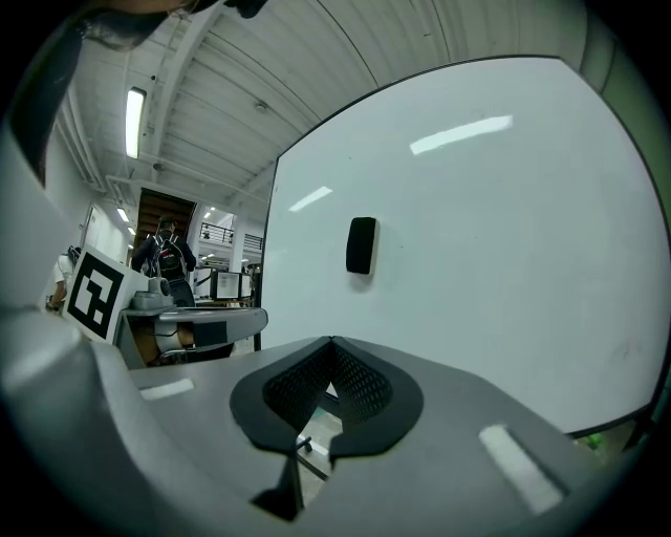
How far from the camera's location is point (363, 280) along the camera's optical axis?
31.2 centimetres

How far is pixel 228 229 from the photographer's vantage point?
304.1 centimetres

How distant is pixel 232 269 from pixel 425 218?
328.8 centimetres

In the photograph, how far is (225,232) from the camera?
3017 mm

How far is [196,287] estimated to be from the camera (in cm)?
253.4

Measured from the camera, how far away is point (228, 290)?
2.150 m

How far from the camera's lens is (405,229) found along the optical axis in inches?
10.51

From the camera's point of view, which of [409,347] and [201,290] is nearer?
[409,347]

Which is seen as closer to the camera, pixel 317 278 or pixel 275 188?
pixel 317 278

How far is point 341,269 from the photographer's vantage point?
1.137ft

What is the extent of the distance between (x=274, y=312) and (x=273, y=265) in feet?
0.503

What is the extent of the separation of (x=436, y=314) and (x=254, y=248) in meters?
3.993

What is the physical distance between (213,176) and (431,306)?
3.161 m

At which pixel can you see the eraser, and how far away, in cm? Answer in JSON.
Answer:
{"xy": [361, 246], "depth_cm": 29.3}

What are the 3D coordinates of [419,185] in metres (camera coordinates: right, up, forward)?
(0.153, 0.148, 0.252)

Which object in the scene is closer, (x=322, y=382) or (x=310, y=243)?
(x=322, y=382)

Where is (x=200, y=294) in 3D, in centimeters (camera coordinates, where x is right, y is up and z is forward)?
(-269.1, -56.3, 255.7)

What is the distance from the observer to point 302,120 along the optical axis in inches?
50.07
